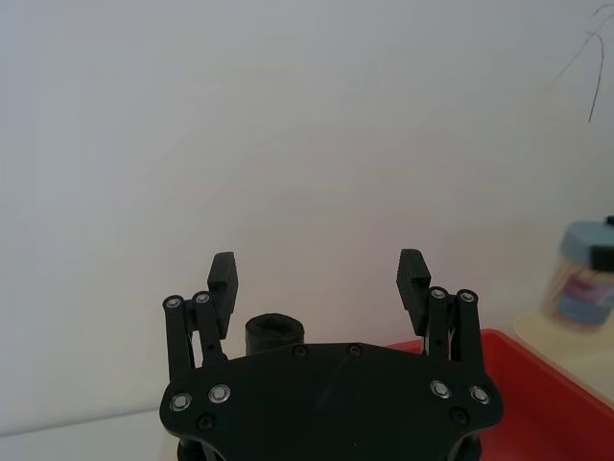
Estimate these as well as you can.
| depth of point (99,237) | 42.1 centimeters |
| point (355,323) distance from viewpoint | 50.9 centimeters |
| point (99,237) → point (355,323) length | 33.1 centimeters |
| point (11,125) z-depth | 37.7 centimeters |
